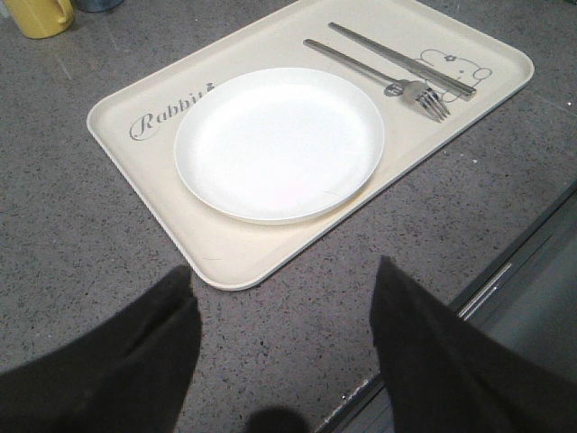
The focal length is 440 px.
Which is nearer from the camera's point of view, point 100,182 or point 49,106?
point 100,182

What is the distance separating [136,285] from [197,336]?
24.2cm

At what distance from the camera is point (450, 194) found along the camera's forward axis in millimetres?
358

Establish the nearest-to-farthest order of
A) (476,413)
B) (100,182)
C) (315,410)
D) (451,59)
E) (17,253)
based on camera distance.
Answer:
(476,413) → (315,410) → (17,253) → (100,182) → (451,59)

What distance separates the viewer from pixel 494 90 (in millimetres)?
421

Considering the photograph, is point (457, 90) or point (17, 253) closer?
point (17, 253)

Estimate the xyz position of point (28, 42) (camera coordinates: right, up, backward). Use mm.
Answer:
(-321, 189, -549)

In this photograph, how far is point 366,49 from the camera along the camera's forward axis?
0.48 m

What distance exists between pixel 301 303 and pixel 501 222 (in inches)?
6.49

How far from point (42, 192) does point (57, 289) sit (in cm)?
10.4

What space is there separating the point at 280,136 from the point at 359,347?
200mm

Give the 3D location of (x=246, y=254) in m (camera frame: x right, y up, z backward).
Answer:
(-0.033, -0.044, -0.337)

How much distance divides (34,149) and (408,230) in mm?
357

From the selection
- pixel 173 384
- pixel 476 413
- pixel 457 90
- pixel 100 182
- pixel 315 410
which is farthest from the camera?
pixel 457 90

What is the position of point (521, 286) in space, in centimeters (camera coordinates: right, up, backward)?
(16.5, -6.4, -31.6)

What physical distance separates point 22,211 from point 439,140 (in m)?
0.37

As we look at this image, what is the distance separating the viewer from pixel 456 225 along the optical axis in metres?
0.34

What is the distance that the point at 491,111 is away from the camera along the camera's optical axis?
40.9 cm

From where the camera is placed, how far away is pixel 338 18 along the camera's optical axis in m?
0.52

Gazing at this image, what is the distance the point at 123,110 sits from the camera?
0.45 meters

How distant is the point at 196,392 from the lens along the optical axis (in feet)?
0.92

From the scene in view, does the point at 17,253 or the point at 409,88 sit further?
the point at 409,88

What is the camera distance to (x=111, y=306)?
324mm
